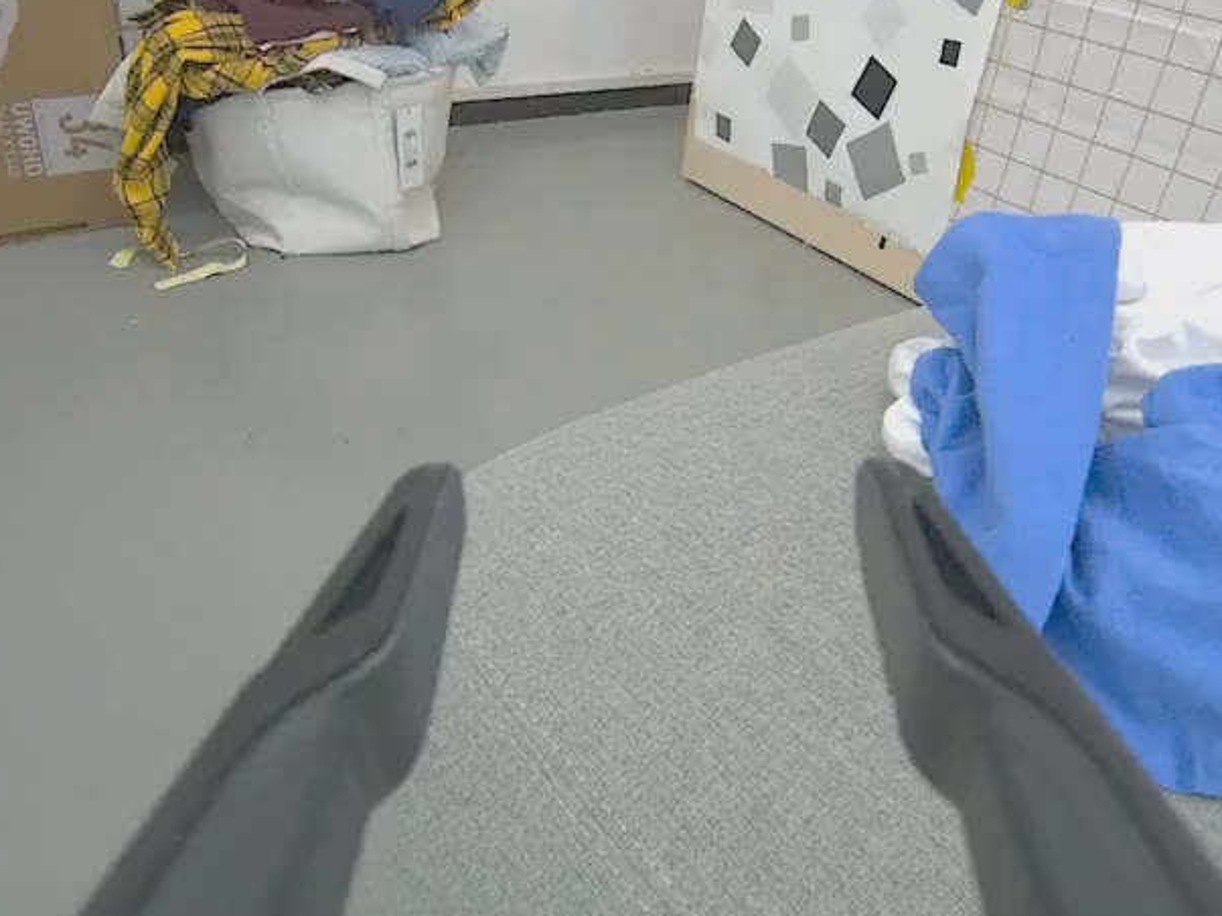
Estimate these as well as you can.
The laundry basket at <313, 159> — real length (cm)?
Roughly 32.8 centimeters

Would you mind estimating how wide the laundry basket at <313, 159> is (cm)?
Roughly 21.7 centimeters

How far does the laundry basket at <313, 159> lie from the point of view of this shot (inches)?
Roughly 50.9 inches

